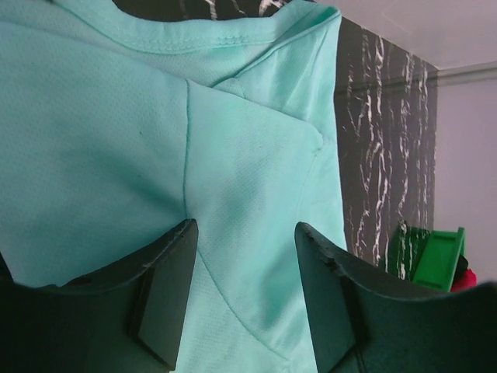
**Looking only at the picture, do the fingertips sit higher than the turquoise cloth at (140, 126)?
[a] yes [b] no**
b

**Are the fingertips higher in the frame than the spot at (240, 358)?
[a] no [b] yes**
b

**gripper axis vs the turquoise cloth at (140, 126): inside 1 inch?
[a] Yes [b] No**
b

